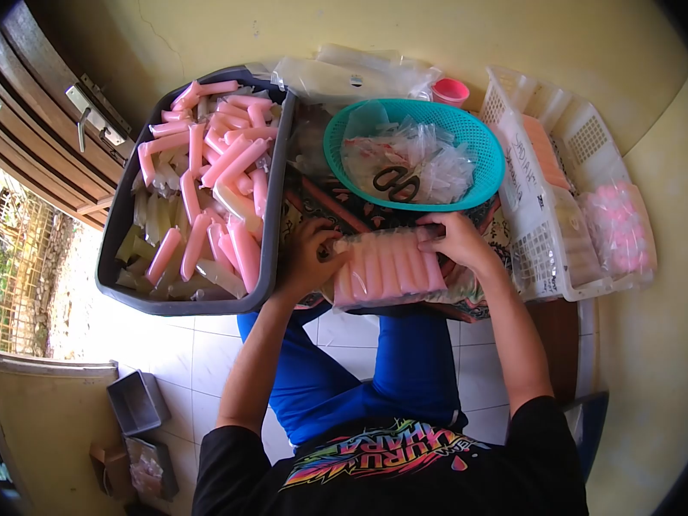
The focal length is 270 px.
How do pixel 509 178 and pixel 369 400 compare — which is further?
pixel 369 400

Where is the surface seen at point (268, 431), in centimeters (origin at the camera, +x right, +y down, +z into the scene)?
(-37.2, 87.0, 108.8)

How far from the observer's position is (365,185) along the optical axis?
0.492 metres

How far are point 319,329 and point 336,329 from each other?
72mm

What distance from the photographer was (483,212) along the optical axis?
1.544ft

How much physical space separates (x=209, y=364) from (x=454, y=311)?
4.032ft

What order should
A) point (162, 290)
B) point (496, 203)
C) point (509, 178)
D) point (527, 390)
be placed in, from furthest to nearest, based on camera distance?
1. point (496, 203)
2. point (509, 178)
3. point (162, 290)
4. point (527, 390)

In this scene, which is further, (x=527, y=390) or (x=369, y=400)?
(x=369, y=400)

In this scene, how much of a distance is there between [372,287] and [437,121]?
1.166 ft

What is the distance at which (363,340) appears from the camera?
42.73 inches

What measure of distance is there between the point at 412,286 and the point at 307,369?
314 millimetres

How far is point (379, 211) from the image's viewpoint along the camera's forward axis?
48.2cm

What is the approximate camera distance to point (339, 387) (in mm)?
567

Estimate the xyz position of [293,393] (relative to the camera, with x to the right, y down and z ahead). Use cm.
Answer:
(-10.9, 29.9, 52.7)

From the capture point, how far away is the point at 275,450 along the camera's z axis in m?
0.965

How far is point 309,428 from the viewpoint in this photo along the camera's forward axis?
46.3 cm

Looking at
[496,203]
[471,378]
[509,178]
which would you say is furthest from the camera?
[471,378]

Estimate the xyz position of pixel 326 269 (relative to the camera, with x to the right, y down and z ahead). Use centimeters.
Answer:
(-2.7, 1.7, 41.1)

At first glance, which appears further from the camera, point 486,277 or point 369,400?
point 369,400

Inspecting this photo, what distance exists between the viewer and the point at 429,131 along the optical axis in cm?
46.9

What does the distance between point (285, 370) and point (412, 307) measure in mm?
306

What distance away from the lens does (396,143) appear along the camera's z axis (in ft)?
1.521

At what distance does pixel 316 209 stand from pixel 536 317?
787 mm
